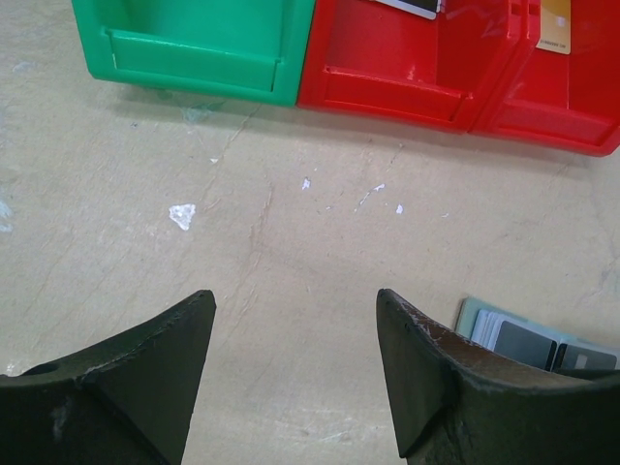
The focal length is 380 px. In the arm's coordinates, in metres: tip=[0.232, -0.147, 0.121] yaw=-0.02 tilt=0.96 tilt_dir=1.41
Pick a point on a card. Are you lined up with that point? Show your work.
Card: pixel (554, 38)
Spot straight below the gripper: (269, 291)
Error right in the picture ≈ 0.234 m
Error up in the picture ≈ 0.210 m
Picture right, in the arm's axes = (cos(yaw), sin(yaw)) = (cos(-0.02), sin(-0.02)) = (1.000, -0.020)
Picture up, in the arm's axes = (-sin(yaw), cos(yaw)) = (0.020, 1.000)
Move = error right · picture right + error up · picture up = 0.234 · (1.000, -0.020) + 0.210 · (0.020, 1.000) = (0.238, 0.205) m
Target = tip + move = (0.232, -0.147) + (0.238, 0.205) = (0.470, 0.058) m
Distance to move = √(0.238² + 0.205²) = 0.314 m
Lined up (within 0.02 m)? 0.314 ≥ 0.02, so no
